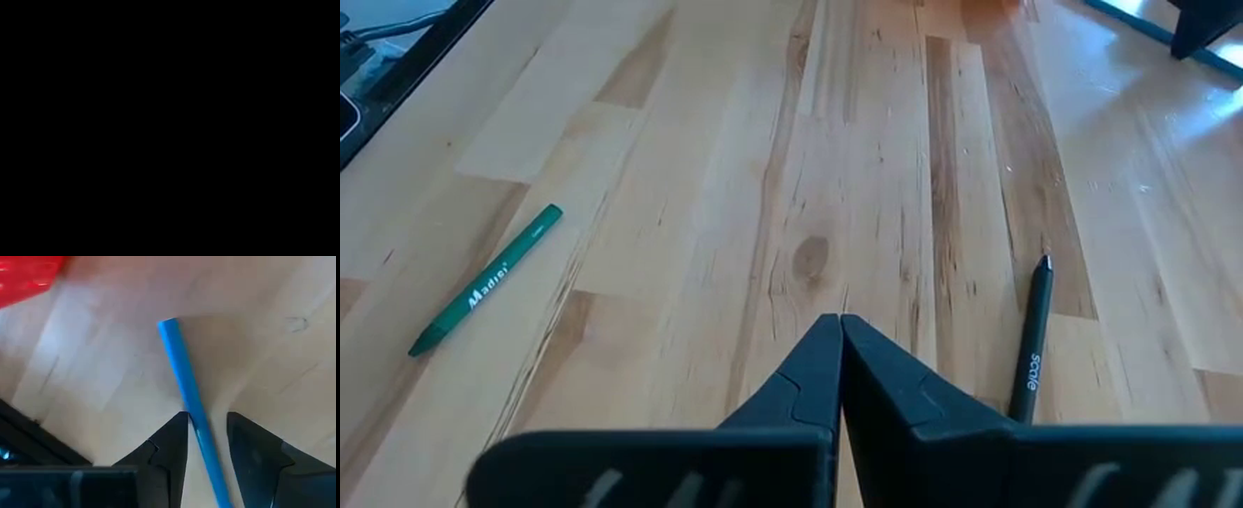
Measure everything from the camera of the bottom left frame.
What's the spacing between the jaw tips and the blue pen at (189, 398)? Roughly 1.7 cm
